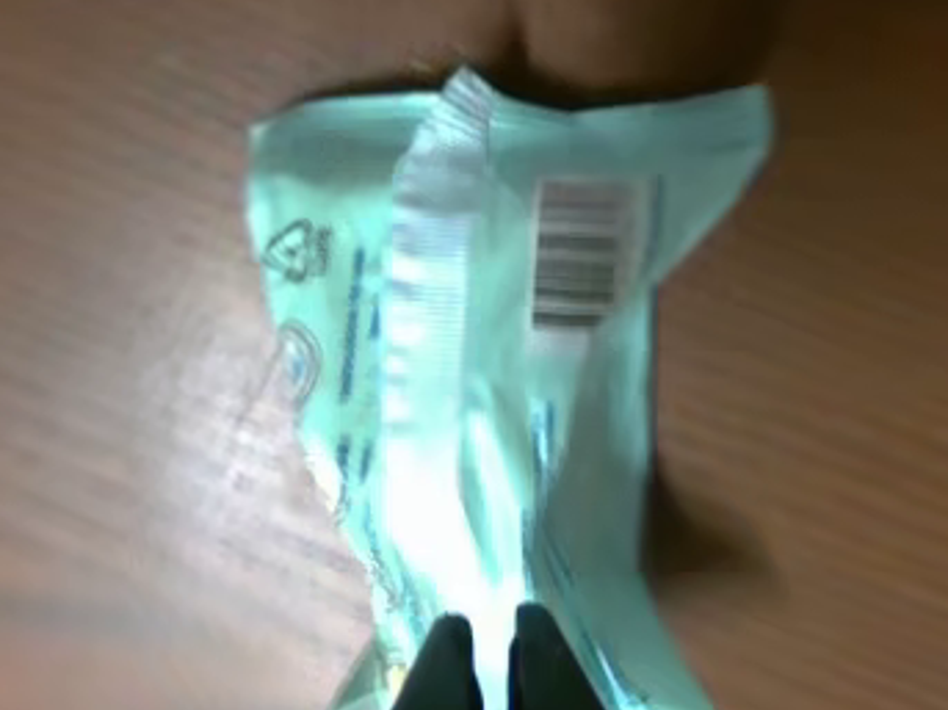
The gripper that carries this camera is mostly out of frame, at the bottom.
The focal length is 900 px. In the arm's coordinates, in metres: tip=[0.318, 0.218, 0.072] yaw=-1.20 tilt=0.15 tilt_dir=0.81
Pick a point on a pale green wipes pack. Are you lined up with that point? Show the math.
Pale green wipes pack: at (471, 219)
Going straight down, the gripper lands at: (497, 466)
Offset right in the image ~ -0.005 m
Offset up in the image ~ 0.040 m
Image right, in the arm's axes = (cos(yaw), sin(yaw)) = (cos(-1.20), sin(-1.20)) = (0.362, -0.932)
Image up, in the arm's axes = (-sin(yaw), cos(yaw)) = (0.932, 0.362)
Move = offset right * image right + offset up * image up = -0.005 * (0.362, -0.932) + 0.040 * (0.932, 0.362) = (0.035, 0.019) m
New position = tip + move = (0.318, 0.218) + (0.035, 0.019) = (0.353, 0.237) m
Length of the move = sqrt(0.035**2 + 0.019**2) = 0.040 m
Lined up (within 0.02 m)? 0.040 >= 0.02, so no
